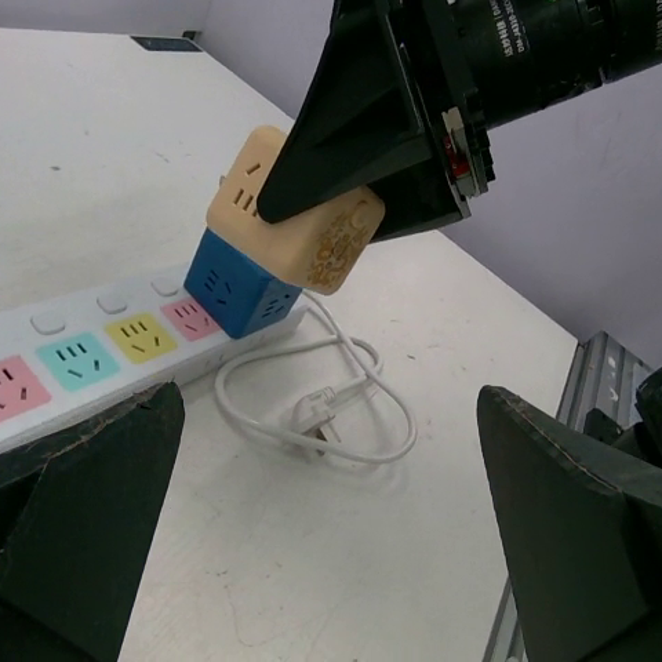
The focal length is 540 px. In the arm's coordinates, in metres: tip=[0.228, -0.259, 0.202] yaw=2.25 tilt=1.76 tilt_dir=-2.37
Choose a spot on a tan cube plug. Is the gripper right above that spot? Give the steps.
Tan cube plug: at (312, 248)
Spot straight below the gripper: (161, 646)
Offset right in the picture: about -0.004 m
Offset up in the picture: about 0.105 m
Picture right, in the arm's axes = (cos(yaw), sin(yaw)) = (cos(2.25), sin(2.25)) = (-0.628, 0.778)
Picture up, in the arm's axes = (-sin(yaw), cos(yaw)) = (-0.778, -0.628)
Move = offset right * picture right + offset up * picture up = -0.004 * (-0.628, 0.778) + 0.105 * (-0.778, -0.628) = (-0.079, -0.069) m
Target = tip + move = (0.228, -0.259) + (-0.079, -0.069) = (0.149, -0.328) m
Length of the move = sqrt((-0.079)^2 + (-0.069)^2) = 0.105 m
Lined up (within 0.02 m)? 0.105 >= 0.02, so no
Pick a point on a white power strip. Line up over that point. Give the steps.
White power strip: at (8, 378)
Spot straight below the gripper: (161, 646)
Offset right in the picture: about -0.116 m
Offset up in the picture: about 0.095 m
Picture right, in the arm's axes = (cos(yaw), sin(yaw)) = (cos(2.25), sin(2.25)) = (-0.628, 0.778)
Picture up, in the arm's axes = (-sin(yaw), cos(yaw)) = (-0.778, -0.628)
Move = offset right * picture right + offset up * picture up = -0.116 * (-0.628, 0.778) + 0.095 * (-0.778, -0.628) = (-0.001, -0.150) m
Target = tip + move = (0.228, -0.259) + (-0.001, -0.150) = (0.227, -0.409) m
Length of the move = sqrt((-0.001)^2 + (-0.150)^2) = 0.150 m
Lined up before the move (within 0.02 m)? 0.150 >= 0.02, so no
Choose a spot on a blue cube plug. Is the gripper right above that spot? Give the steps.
Blue cube plug: at (233, 288)
Spot straight below the gripper: (161, 646)
Offset right in the picture: about -0.022 m (as if seen from straight overhead; perspective puts the point's pixel right of the landing spot)
Offset up in the picture: about 0.189 m
Picture right, in the arm's axes = (cos(yaw), sin(yaw)) = (cos(2.25), sin(2.25)) = (-0.628, 0.778)
Picture up, in the arm's axes = (-sin(yaw), cos(yaw)) = (-0.778, -0.628)
Move = offset right * picture right + offset up * picture up = -0.022 * (-0.628, 0.778) + 0.189 * (-0.778, -0.628) = (-0.133, -0.136) m
Target = tip + move = (0.228, -0.259) + (-0.133, -0.136) = (0.095, -0.395) m
Length of the move = sqrt((-0.133)^2 + (-0.136)^2) = 0.190 m
Lined up (within 0.02 m)? 0.190 >= 0.02, so no
